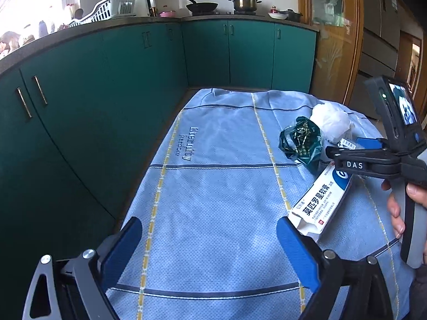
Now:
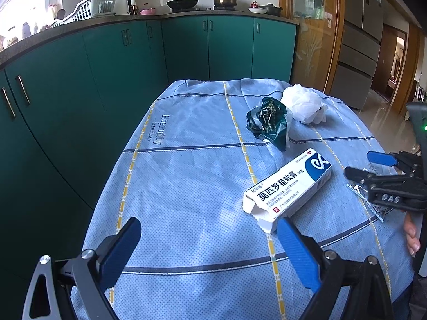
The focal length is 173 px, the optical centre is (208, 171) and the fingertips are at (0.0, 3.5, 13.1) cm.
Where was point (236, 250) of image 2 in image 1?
[268, 277]
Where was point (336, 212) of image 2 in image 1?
[359, 238]
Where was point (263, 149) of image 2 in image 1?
[294, 171]
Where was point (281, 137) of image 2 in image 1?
[315, 162]
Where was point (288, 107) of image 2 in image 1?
[321, 128]
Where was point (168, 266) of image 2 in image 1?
[200, 291]
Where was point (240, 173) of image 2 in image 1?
[273, 197]
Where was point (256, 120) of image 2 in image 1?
[289, 140]
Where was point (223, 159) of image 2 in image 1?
[255, 181]
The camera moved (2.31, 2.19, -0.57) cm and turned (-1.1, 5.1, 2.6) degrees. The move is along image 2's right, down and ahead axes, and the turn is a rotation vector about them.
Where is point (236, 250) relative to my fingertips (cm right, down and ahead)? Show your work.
Same point in image 1: (268, 277)
Lens distortion: too large to triangulate
Estimated depth ~ 14.8 cm
Right of the camera ~ 2.6 cm
Down from the camera ~ 7.4 cm
Offset = (right, down, depth) - fingertips = (2.6, 7.4, 14.8) - (0.0, 3.5, 13.1) = (2.6, 3.9, 1.7) cm
Between the fingers? no
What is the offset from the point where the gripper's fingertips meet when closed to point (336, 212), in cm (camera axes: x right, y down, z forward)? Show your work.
Same point in image 1: (359, 238)
Lens distortion: too large to triangulate
Estimated depth ~ 16.4 cm
Right of the camera ~ 15.7 cm
Down from the camera ~ 5.1 cm
Offset = (right, down, depth) - fingertips = (15.7, 5.1, 16.4) - (0.0, 3.5, 13.1) = (15.7, 1.6, 3.3) cm
Between the fingers? no
